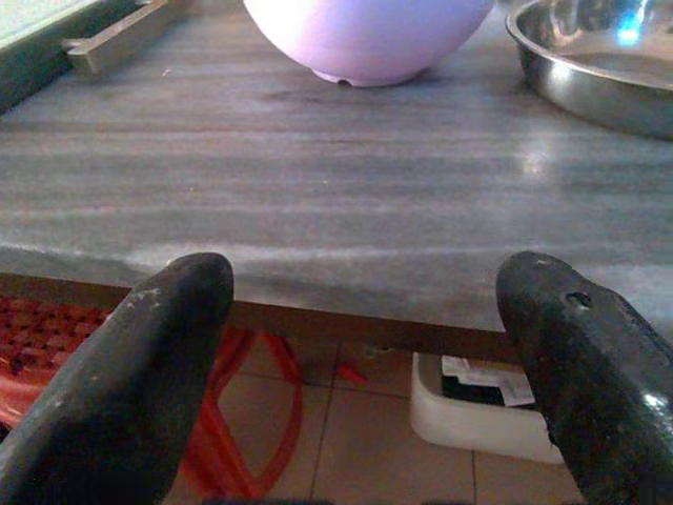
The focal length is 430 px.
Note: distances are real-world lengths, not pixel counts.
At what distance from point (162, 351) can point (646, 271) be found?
139 mm

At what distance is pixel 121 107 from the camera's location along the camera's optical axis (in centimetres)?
21.3

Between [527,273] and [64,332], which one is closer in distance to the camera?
[527,273]

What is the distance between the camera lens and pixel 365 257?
0.137m

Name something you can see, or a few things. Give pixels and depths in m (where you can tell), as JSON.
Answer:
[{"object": "bowl", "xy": [367, 33], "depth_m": 0.180}, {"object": "white box", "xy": [473, 411]}]

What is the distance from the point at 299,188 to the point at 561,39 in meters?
0.180

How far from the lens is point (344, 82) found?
0.227 m

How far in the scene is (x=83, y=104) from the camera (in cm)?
21.5

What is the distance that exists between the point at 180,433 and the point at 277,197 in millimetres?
98

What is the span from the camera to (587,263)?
133 mm

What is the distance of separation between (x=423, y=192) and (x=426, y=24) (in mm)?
78

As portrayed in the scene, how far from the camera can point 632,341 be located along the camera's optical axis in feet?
0.207

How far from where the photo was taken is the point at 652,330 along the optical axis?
6.6 cm

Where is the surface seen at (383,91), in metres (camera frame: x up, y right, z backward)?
(0.081, 0.023, -0.218)

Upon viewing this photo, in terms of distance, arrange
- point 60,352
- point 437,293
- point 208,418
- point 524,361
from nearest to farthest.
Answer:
point 524,361
point 437,293
point 60,352
point 208,418

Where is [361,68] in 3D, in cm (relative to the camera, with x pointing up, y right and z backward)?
(8.7, 1.1, -20.3)

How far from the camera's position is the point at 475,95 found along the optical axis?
0.696ft

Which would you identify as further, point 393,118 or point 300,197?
point 393,118
